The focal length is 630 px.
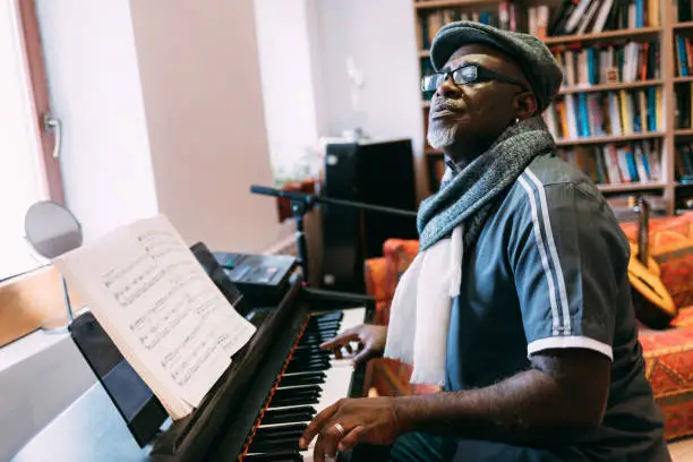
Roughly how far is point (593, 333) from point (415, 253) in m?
1.33

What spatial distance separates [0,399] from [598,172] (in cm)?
366

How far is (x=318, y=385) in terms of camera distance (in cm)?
130

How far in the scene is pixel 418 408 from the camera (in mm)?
934

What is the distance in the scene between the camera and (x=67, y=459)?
940 mm

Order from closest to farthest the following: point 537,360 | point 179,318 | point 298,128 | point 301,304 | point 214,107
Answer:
point 537,360 → point 179,318 → point 301,304 → point 214,107 → point 298,128

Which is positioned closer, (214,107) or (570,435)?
(570,435)

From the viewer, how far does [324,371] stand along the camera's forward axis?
1.37 meters

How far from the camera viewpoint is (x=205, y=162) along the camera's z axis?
2.17 meters

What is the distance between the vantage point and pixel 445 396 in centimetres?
94

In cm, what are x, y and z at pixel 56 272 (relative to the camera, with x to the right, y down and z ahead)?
(-72, 10, 155)

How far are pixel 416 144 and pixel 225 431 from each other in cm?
324

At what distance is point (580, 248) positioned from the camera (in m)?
0.91

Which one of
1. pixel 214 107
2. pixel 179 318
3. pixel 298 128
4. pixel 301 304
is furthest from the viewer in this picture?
pixel 298 128

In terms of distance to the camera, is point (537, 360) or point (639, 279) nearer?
point (537, 360)

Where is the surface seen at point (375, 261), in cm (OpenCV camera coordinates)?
(11, 11, 228)

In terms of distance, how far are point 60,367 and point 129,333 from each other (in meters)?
0.56

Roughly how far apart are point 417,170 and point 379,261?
6.49 ft

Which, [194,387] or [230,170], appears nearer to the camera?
[194,387]

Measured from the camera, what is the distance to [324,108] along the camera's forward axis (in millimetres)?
4184

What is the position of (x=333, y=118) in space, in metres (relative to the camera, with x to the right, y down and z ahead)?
(-0.09, -0.77, 4.30)

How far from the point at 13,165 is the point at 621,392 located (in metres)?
1.62

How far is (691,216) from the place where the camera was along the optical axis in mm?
2613
